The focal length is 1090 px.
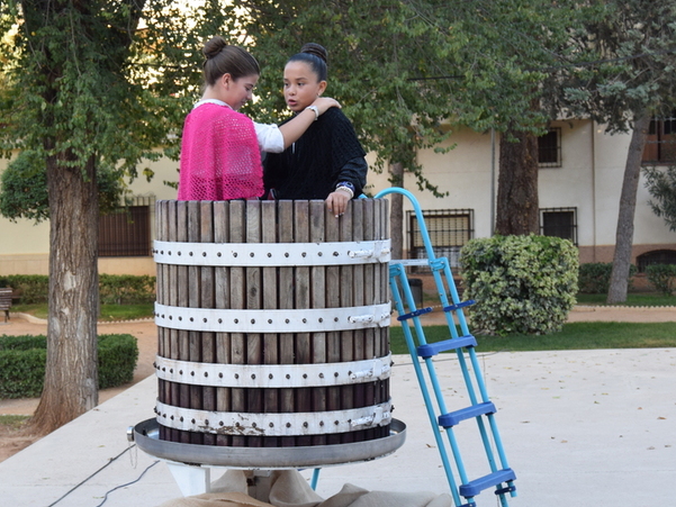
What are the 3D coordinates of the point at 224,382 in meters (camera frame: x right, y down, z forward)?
(-0.49, 0.55, 4.64)

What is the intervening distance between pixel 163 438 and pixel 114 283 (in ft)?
87.4

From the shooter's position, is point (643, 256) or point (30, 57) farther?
point (643, 256)

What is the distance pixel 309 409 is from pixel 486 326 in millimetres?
13822

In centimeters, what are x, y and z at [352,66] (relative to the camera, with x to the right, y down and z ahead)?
(15, -197, 1171)

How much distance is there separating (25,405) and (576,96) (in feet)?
39.8

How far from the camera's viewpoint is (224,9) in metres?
12.0

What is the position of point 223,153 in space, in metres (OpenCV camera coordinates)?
(-0.51, -0.44, 4.85)

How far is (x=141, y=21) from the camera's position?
41.2 ft

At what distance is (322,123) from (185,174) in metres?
0.69

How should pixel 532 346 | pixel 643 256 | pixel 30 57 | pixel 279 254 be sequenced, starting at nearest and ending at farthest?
1. pixel 279 254
2. pixel 30 57
3. pixel 532 346
4. pixel 643 256

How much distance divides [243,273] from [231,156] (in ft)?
1.93

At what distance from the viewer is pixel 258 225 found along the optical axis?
14.9ft

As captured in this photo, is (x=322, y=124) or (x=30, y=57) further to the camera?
(x=30, y=57)

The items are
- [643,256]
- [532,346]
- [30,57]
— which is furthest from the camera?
[643,256]

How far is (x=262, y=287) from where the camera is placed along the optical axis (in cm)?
456

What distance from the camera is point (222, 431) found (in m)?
4.67

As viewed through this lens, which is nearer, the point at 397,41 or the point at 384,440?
the point at 384,440

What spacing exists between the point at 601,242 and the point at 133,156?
22366 millimetres

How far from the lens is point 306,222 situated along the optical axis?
4557mm

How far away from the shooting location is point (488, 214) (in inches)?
1250

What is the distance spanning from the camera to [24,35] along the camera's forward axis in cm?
1174

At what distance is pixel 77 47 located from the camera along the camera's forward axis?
11295 mm
